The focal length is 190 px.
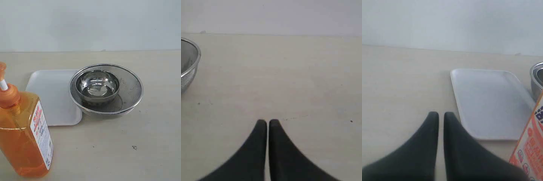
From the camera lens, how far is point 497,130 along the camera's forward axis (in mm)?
378

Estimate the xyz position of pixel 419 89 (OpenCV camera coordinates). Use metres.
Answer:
(-0.082, -0.001, 0.459)

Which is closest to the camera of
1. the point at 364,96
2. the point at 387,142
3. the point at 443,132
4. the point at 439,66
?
the point at 443,132

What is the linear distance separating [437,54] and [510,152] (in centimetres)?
41.8

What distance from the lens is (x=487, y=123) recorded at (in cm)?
39.2

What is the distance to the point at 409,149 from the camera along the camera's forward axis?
7.1cm

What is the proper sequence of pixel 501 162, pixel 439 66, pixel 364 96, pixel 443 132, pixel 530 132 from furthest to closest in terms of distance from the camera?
pixel 439 66 > pixel 364 96 > pixel 530 132 > pixel 443 132 > pixel 501 162

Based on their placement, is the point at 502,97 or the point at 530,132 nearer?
the point at 530,132

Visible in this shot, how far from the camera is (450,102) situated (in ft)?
1.420

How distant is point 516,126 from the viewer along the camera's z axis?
39.6cm

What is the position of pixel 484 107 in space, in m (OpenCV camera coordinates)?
(0.073, 0.039, 0.434)

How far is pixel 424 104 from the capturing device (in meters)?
0.415

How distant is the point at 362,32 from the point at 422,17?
211 millimetres

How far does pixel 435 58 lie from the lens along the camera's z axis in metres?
0.620

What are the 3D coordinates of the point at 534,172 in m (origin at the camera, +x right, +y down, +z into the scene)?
(0.092, 0.092, 0.220)

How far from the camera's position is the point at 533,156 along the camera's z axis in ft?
0.731

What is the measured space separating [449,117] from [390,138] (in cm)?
25.7

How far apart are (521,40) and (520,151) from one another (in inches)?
21.33

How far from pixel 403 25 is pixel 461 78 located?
27.6 cm

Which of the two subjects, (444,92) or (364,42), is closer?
(444,92)

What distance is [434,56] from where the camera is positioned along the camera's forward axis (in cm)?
63.0

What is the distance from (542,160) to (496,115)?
8.26 inches
